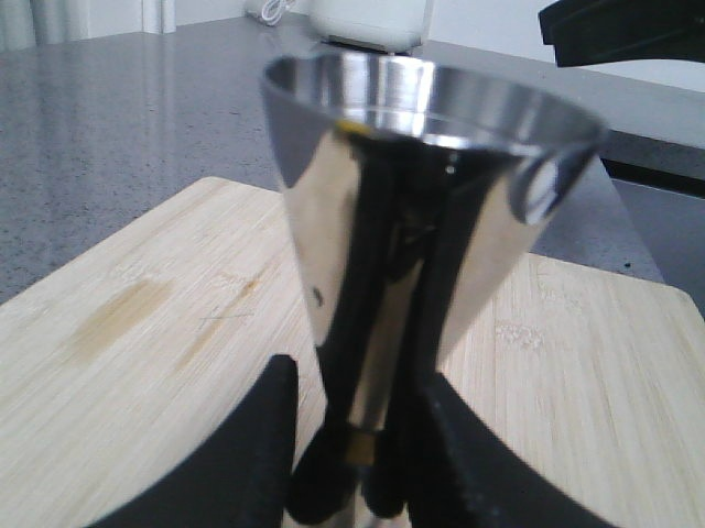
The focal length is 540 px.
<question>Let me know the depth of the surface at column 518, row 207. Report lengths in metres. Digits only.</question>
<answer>0.061</answer>
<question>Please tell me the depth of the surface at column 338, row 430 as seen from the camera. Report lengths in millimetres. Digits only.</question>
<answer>97</answer>
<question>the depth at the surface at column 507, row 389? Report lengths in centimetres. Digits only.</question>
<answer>19.9</answer>
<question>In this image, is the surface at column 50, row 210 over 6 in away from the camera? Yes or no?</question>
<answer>Yes</answer>
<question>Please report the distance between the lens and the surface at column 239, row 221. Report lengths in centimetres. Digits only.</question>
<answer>28.5</answer>
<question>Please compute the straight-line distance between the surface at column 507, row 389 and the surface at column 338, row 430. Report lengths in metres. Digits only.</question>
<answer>0.119</answer>
